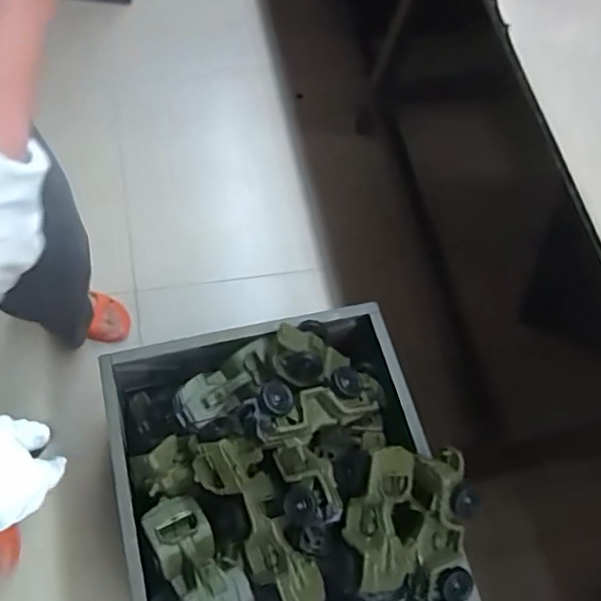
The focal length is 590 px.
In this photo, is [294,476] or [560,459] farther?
[560,459]

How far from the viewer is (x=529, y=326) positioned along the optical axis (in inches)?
46.69

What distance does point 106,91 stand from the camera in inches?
53.44

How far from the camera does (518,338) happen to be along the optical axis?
1.193m

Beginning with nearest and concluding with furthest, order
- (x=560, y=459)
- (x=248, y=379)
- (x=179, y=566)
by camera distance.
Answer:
1. (x=179, y=566)
2. (x=248, y=379)
3. (x=560, y=459)

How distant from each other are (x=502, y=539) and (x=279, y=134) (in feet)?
3.204

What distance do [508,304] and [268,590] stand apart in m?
0.731

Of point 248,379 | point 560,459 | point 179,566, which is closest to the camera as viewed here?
point 179,566

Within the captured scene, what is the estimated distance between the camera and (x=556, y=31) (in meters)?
0.683

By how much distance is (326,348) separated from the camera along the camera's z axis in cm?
89.9

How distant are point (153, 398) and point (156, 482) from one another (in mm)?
147

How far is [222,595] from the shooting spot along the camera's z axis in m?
0.702

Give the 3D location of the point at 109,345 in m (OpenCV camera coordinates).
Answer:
(-0.389, 0.090, 1.158)

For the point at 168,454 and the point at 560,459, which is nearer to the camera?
the point at 168,454

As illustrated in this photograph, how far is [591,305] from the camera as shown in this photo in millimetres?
1090

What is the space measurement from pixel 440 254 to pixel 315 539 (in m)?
0.658

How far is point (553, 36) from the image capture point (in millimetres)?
678

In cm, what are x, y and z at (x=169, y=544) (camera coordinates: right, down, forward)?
(-17.0, 30.7, 74.6)

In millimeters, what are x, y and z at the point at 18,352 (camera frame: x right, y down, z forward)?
(-574, 103, 1145)

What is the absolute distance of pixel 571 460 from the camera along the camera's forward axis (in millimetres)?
1095

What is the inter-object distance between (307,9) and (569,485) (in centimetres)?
127.9

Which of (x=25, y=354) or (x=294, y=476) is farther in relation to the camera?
(x=25, y=354)

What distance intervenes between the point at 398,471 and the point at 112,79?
112.5 cm
